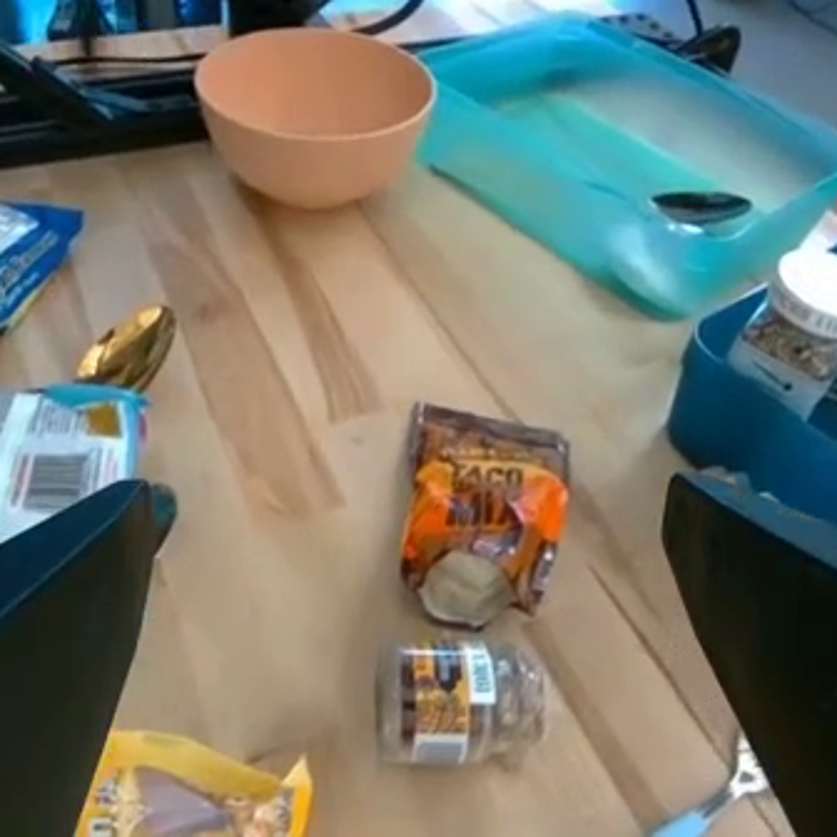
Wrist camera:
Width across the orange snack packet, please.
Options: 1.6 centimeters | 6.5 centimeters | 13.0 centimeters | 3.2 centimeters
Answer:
6.5 centimeters
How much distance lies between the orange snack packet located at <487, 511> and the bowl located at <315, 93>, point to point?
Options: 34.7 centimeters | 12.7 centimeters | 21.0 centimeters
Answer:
34.7 centimeters
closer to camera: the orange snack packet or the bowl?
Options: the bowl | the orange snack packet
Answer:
the orange snack packet
